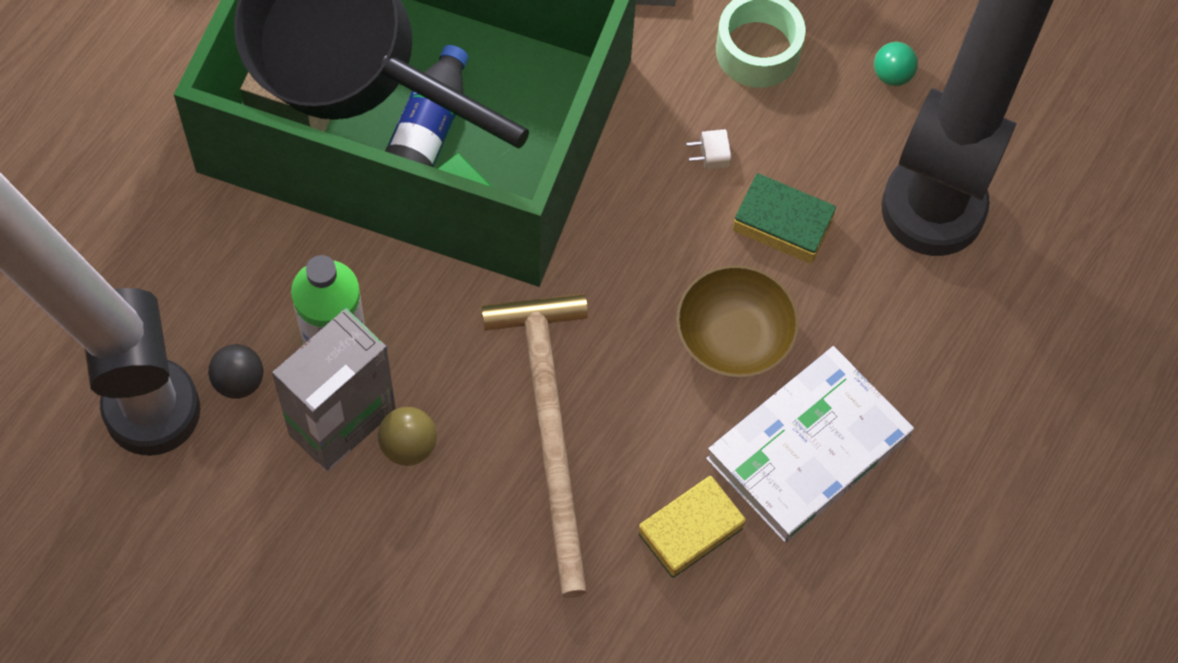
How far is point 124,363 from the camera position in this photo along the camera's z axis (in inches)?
82.32

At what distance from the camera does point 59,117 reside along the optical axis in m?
2.44

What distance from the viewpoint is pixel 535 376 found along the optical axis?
2309mm

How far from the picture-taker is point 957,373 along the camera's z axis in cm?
234.5

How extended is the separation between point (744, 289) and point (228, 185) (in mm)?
573

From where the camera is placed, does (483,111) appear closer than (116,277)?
Yes

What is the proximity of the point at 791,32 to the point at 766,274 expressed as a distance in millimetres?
310

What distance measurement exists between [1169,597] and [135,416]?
3.498 ft

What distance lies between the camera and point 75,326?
2.02m

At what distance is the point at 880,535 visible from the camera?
227.0 cm

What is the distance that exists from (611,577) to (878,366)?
370 mm

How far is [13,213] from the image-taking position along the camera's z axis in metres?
1.83

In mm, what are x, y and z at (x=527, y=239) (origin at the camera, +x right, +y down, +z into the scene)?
(-63, -94, 2278)

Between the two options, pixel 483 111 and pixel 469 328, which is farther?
pixel 469 328

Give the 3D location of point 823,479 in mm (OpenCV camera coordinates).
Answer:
(240, 151, 2261)

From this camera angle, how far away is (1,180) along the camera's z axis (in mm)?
1813
